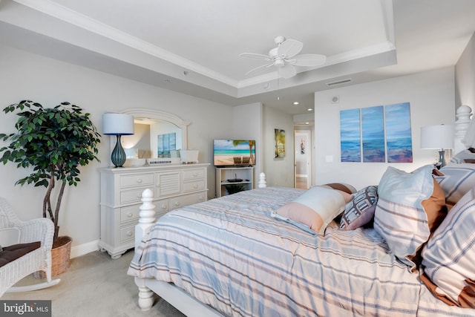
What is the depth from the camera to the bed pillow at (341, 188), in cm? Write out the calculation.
Edge pixels: (327, 183), (355, 192)
Real size parallel to the image plane ~ 28.3 cm
Size in pixels = sqrt((355 - 327)**2 + (192 - 183)**2) = 29 px
Focal length ~ 220 px
Depth = focal length * real size / size in pixels = 220 * 28.3 / 29 = 214.7 cm
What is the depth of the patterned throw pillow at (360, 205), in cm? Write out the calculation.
Edge pixels: (364, 187), (354, 229)
Real size parallel to the image plane ~ 27.4 cm
Size in pixels = sqrt((364 - 354)**2 + (229 - 187)**2) = 43 px
Depth = focal length * real size / size in pixels = 220 * 27.4 / 43 = 140.2 cm
